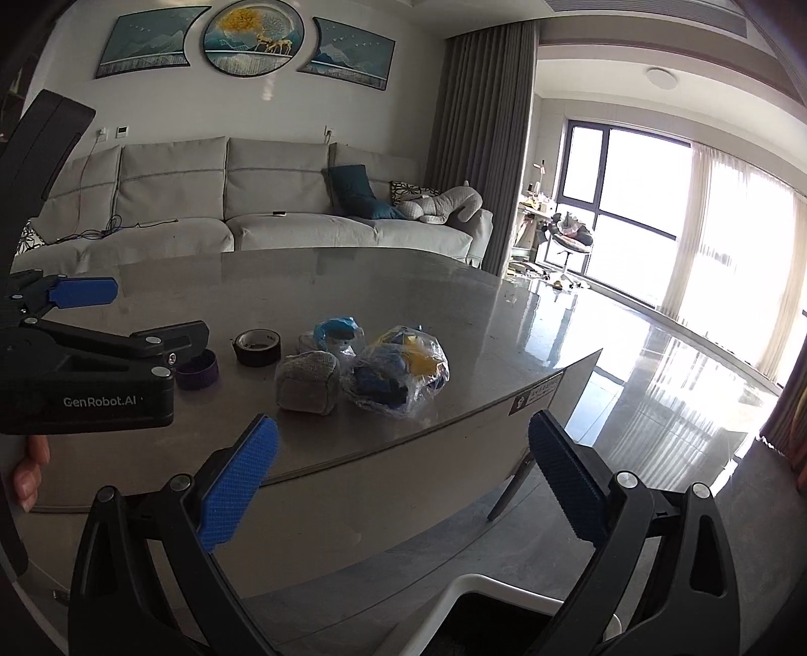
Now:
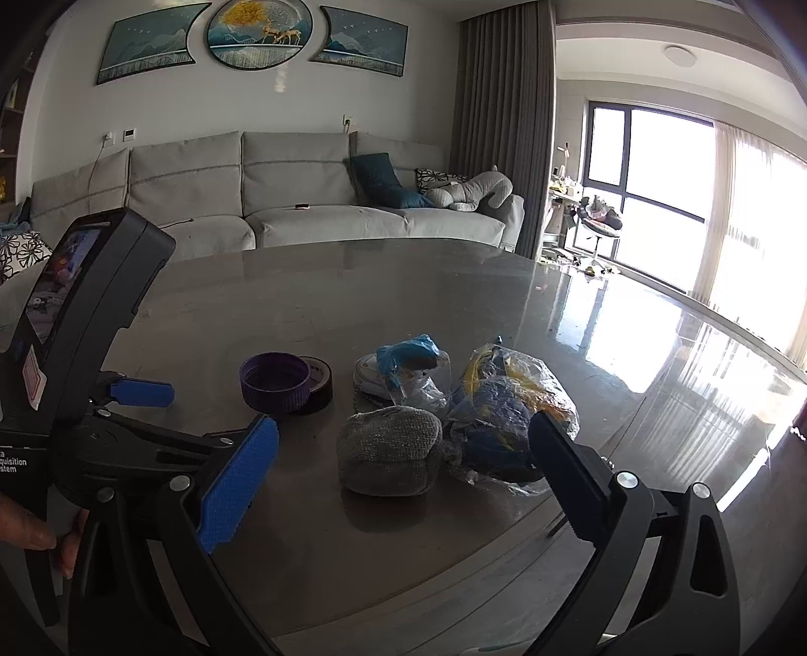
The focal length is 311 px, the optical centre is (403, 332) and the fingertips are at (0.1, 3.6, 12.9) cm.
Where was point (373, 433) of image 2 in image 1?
[294, 362]
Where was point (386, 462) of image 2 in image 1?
[300, 379]
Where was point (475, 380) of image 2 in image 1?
[377, 345]
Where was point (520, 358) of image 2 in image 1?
[421, 336]
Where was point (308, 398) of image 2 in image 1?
[261, 354]
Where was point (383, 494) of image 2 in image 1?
[302, 409]
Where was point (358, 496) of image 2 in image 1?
[287, 413]
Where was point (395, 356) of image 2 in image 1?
[324, 328]
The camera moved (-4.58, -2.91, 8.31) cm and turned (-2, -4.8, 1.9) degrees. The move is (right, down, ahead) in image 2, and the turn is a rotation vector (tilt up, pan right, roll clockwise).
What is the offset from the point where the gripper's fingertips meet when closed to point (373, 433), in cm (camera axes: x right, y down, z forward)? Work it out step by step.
Match in image 1: (294, 362)
Lens distortion: small
Corrected for the turn = (294, 362) rotated by (2, 4.8, -1.9) degrees = (324, 354)
Disparity in y = 354 - 433 = -79 px
Pixels from centre = 354 - 332 = 22 px
Depth = (focal length × move down - pixels from centre × move ahead) / disparity = (311 × (-2.91) - 22 × 8.31) / (-79) = (-905.01 - 182.82) / (-79) = -1087.83 / (-79) = 13.8 cm
Right of the camera ≈ -1.4 cm
Down from the camera ≈ 4.7 cm
From the fingertips = (right, down, depth) - fingertips = (-1.4, 4.7, 13.8) - (0.1, 3.6, 12.9) = (-1.5, 1.1, 0.9) cm
Between the fingers? maybe
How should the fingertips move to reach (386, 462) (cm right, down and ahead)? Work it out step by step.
Match in image 1: (300, 379)
Lens distortion: small
Corrected for the turn = (300, 379) rotated by (2, 4.8, -1.9) degrees = (330, 370)
Disparity in y = 370 - 462 = -92 px
Pixels from centre = 370 - 332 = 38 px
Depth = (focal length × move down - pixels from centre × move ahead) / disparity = (311 × (-2.91) - 38 × 8.31) / (-92) = (-905.01 - 315.78) / (-92) = -1220.79 / (-92) = 13.3 cm
Right of the camera ≈ -0.8 cm
Down from the camera ≈ 5.9 cm
From the fingertips = (right, down, depth) - fingertips = (-0.8, 5.9, 13.3) - (0.1, 3.6, 12.9) = (-0.9, 2.3, 0.4) cm
Between the fingers? no
